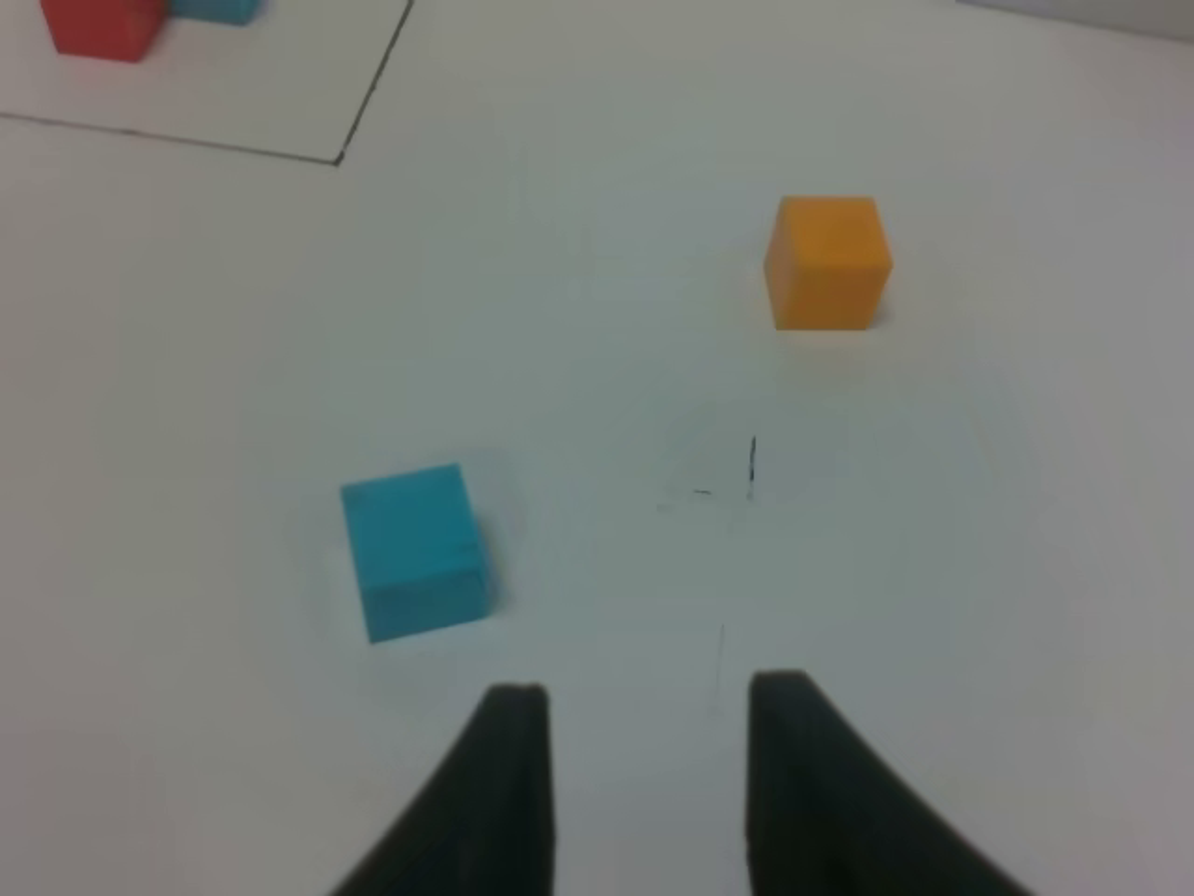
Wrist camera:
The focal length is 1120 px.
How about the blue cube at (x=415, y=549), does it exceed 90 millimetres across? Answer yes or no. No
